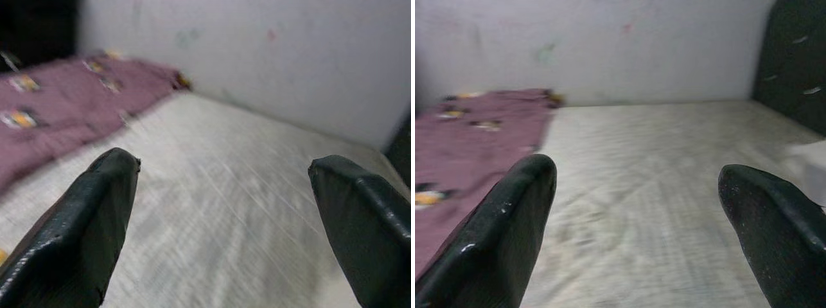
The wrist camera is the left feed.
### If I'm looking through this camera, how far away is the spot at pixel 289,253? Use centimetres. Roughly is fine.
61

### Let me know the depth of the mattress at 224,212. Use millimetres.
678

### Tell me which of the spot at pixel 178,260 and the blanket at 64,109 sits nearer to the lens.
spot at pixel 178,260

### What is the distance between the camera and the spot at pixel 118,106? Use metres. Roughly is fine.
1.04

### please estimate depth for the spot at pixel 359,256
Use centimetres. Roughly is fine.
7

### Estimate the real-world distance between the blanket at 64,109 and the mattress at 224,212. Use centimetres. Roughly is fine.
69

